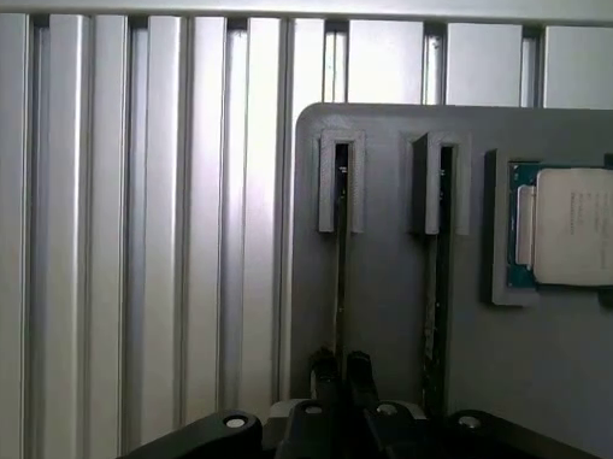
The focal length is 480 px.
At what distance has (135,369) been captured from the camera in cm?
19.3

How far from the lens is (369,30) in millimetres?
190

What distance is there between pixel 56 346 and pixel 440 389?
15.3 centimetres

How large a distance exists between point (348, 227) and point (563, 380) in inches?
4.24

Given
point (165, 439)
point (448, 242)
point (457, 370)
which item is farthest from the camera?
point (457, 370)

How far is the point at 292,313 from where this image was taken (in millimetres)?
187

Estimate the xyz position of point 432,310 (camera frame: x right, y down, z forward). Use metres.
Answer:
(0.046, 0.029, 0.172)

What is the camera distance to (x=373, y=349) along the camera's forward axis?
0.607 feet

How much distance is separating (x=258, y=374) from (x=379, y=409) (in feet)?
0.299

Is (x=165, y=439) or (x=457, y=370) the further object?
(x=457, y=370)

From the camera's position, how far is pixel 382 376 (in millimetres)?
185

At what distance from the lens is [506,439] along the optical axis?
0.093m

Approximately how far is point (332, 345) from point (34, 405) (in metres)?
0.126

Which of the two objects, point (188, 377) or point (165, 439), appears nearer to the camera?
point (165, 439)

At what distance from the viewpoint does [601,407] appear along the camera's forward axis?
186mm

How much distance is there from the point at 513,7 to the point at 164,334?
7.60 inches

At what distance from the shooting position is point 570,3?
0.191m

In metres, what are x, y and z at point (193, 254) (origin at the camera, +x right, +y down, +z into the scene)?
(-0.046, 0.010, 0.192)

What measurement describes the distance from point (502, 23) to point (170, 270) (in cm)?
16.7

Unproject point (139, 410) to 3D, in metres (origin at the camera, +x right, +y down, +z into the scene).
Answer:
(-0.069, 0.074, 0.193)

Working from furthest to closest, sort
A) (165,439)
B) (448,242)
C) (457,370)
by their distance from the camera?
(457,370)
(448,242)
(165,439)

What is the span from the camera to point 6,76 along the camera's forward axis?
19.0cm

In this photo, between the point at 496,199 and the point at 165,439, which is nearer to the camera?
the point at 165,439
